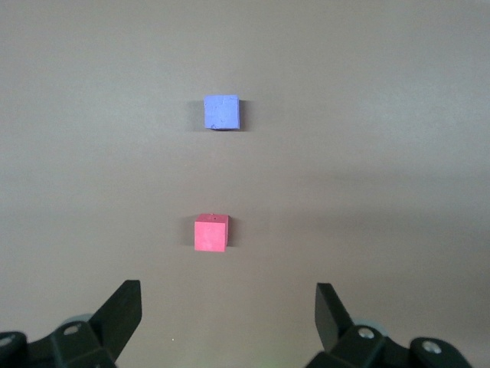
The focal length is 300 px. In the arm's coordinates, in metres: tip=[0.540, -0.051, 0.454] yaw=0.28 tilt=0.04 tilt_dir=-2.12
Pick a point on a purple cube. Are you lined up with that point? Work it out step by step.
Purple cube: pixel (223, 113)
Going straight down, the gripper lands at: (250, 191)
Error right in the picture ≈ -0.043 m
Error up in the picture ≈ 0.153 m
Picture right, in the arm's axes = (cos(yaw), sin(yaw)) = (cos(0.28), sin(0.28)) = (0.961, 0.276)
Picture up, in the arm's axes = (-sin(yaw), cos(yaw)) = (-0.276, 0.961)
Move = error right × picture right + error up × picture up = -0.043 × (0.961, 0.276) + 0.153 × (-0.276, 0.961) = (-0.084, 0.135) m
Goal = tip + move = (0.540, -0.051) + (-0.084, 0.135) = (0.456, 0.084) m
Length of the move = √((-0.084)² + 0.135²) = 0.159 m
Lined up (within 0.02 m)? 0.159 ≥ 0.02, so no
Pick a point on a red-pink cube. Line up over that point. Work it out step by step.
Red-pink cube: pixel (212, 232)
Going straight down, the gripper lands at: (250, 191)
Error right in the picture ≈ -0.073 m
Error up in the picture ≈ -0.073 m
Picture right, in the arm's axes = (cos(yaw), sin(yaw)) = (cos(0.28), sin(0.28)) = (0.961, 0.276)
Picture up, in the arm's axes = (-sin(yaw), cos(yaw)) = (-0.276, 0.961)
Move = error right × picture right + error up × picture up = -0.073 × (0.961, 0.276) + (-0.073) × (-0.276, 0.961) = (-0.050, -0.090) m
Goal = tip + move = (0.540, -0.051) + (-0.050, -0.090) = (0.490, -0.141) m
Length of the move = √((-0.050)² + (-0.090)²) = 0.103 m
Lined up already (within 0.02 m)? 0.103 ≥ 0.02, so no
